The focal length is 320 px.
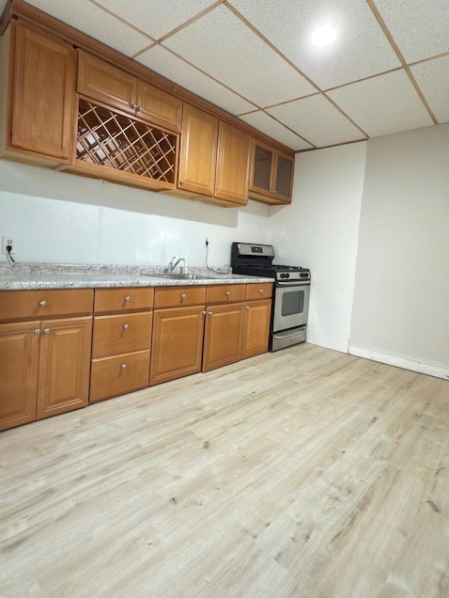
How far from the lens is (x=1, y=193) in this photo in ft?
6.69

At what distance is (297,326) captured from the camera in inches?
161

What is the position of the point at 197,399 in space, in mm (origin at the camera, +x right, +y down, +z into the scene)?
(-206, 717, 2454)

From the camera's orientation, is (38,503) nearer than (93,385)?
Yes

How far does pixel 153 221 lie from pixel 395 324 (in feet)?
9.07

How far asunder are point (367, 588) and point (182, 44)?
2919 millimetres

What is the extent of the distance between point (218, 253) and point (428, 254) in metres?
2.20

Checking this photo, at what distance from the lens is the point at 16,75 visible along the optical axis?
1721 millimetres

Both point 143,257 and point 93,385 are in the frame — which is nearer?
point 93,385

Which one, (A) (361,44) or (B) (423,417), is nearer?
(A) (361,44)

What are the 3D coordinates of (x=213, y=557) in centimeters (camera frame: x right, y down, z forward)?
(-4, 92, 127)

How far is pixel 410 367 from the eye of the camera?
3492mm

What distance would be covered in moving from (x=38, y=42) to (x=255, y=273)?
274 centimetres

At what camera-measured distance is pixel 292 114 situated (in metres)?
2.99

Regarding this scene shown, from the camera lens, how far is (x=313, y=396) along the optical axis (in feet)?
8.75

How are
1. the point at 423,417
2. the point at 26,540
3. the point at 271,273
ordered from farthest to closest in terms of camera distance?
the point at 271,273 → the point at 423,417 → the point at 26,540

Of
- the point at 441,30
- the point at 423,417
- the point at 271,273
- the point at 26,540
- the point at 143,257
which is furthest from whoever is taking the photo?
the point at 271,273

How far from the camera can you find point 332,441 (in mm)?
2075

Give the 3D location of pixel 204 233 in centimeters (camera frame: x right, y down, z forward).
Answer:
(-24, -76, 354)

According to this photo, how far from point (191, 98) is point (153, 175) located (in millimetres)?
792

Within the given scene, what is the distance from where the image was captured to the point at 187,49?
6.72 feet

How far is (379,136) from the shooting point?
3.45 metres

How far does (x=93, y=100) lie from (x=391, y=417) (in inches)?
121
